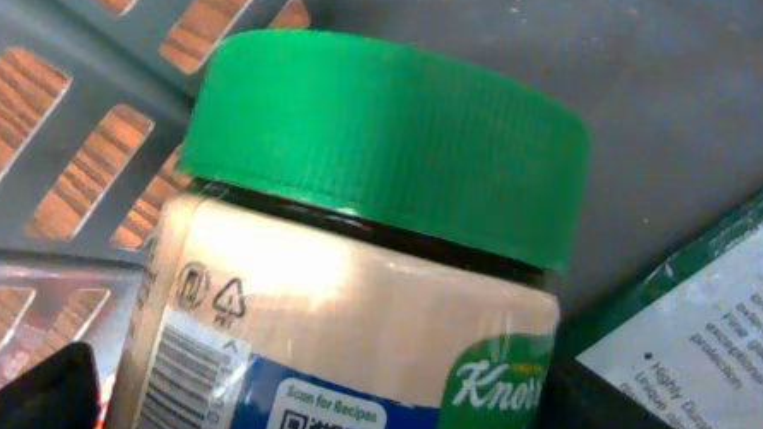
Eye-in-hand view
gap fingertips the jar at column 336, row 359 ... 3.3 centimeters
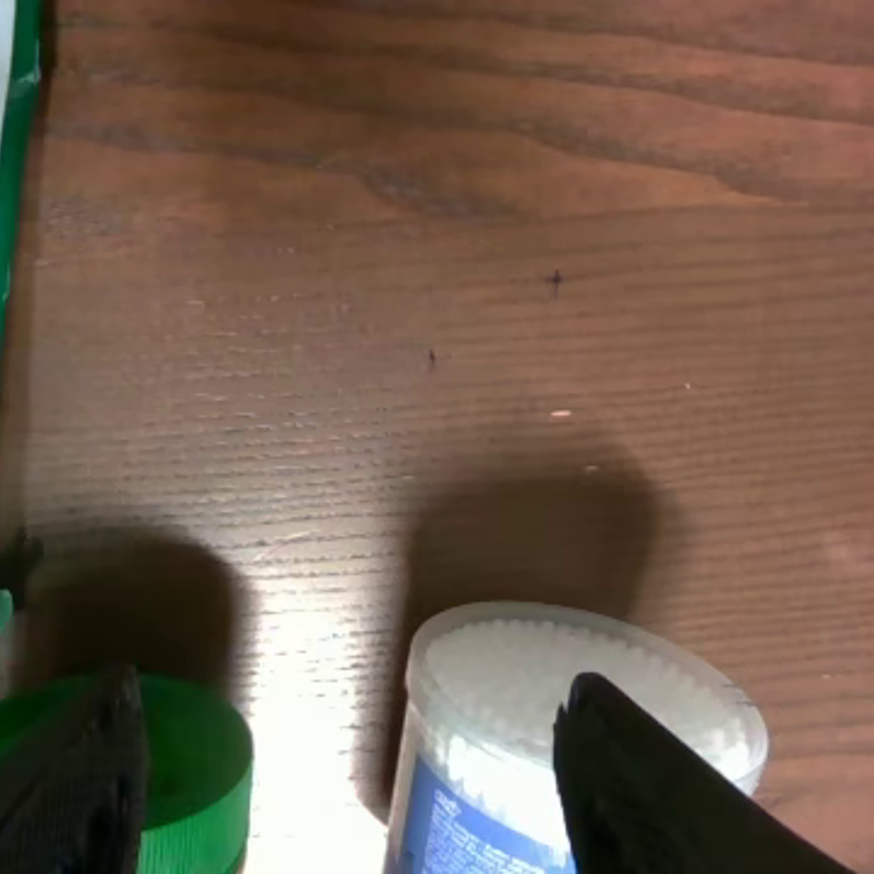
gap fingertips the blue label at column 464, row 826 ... 8.2 centimeters
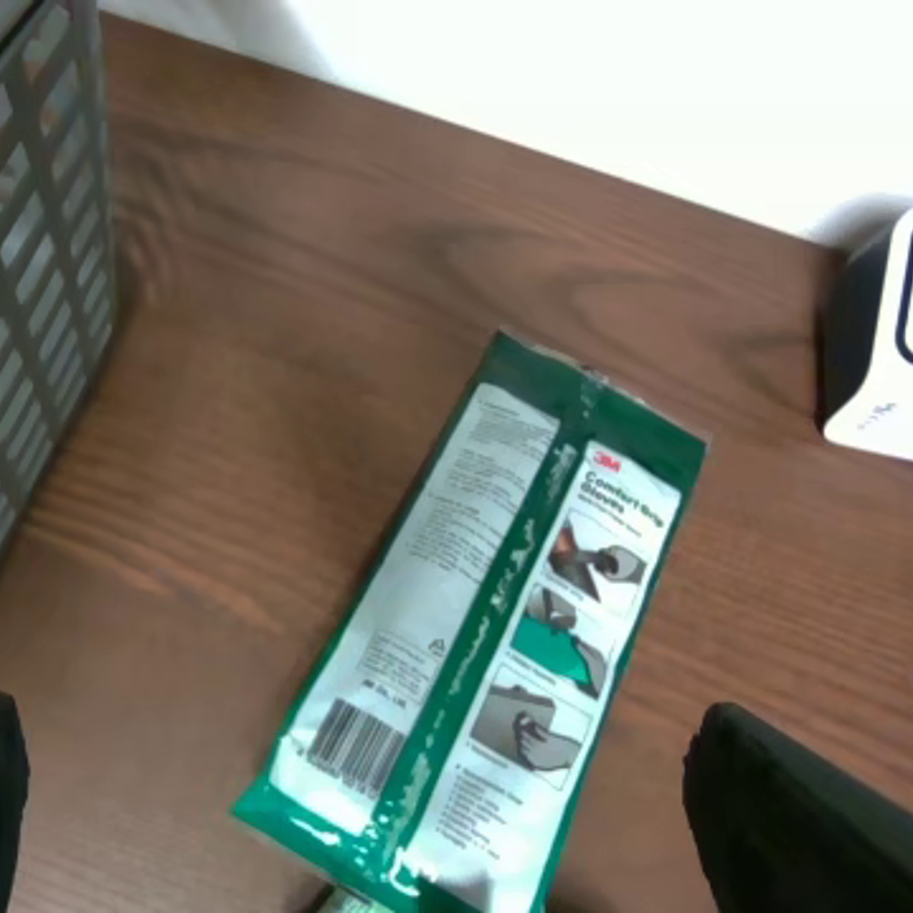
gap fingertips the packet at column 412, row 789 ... 29.1 centimeters
